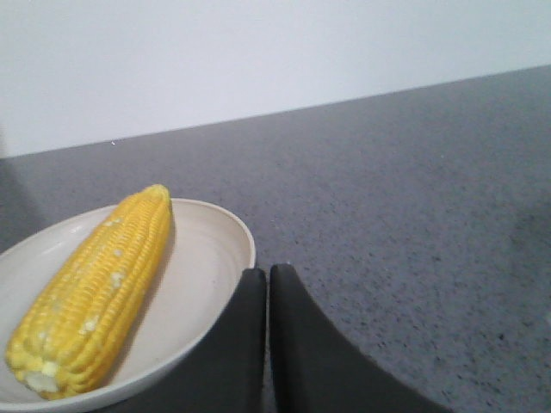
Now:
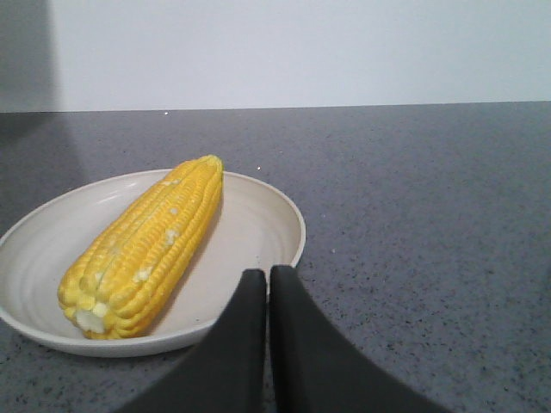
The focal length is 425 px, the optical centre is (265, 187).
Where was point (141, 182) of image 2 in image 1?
[87, 225]
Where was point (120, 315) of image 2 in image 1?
[71, 370]
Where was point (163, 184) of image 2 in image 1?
[105, 225]
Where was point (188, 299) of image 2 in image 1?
[145, 339]
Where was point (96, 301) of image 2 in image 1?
[44, 361]
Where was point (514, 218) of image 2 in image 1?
[456, 200]
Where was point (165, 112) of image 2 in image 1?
[113, 142]
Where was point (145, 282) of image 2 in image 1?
[93, 332]
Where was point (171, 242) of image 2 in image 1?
[118, 285]
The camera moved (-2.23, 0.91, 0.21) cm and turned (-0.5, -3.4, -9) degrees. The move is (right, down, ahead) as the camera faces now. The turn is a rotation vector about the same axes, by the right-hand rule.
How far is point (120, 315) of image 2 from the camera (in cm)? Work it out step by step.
In image 1: (71, 370)
Lens distortion: small
With the camera's turn undone = (71, 370) rotated by (0.5, 3.4, 9) degrees = (76, 331)
Shift in x = 76 - 120 = -44 px
Pixels from centre = 76 - 265 = -189 px
Depth = (focal length × move right - pixels from centre × move ahead) / shift = (425 × (-2.23) - (-189) × 0.21) / (-44) = (-947.75 - (-39.69)) / (-44) = -908.06 / (-44) = 20.6 cm
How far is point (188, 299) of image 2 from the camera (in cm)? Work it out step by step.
In image 1: (145, 339)
Lens distortion: small
With the camera's turn undone = (145, 339) rotated by (0.5, 3.4, 9) degrees = (151, 314)
Shift in x = 151 - 188 = -37 px
Pixels from centre = 151 - 265 = -114 px
Depth = (focal length × move right - pixels from centre × move ahead) / shift = (425 × (-2.23) - (-114) × 0.21) / (-37) = (-947.75 - (-23.94)) / (-37) = -923.81 / (-37) = 25.0 cm
